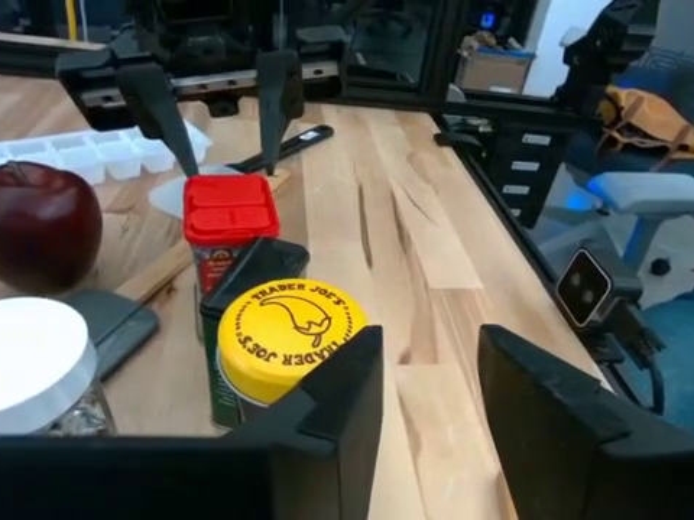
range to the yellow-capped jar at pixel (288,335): 15.0cm
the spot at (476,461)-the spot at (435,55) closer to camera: the spot at (476,461)
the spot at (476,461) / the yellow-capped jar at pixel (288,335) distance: 15.2cm
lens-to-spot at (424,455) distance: 24.3cm
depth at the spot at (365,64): 75.3cm
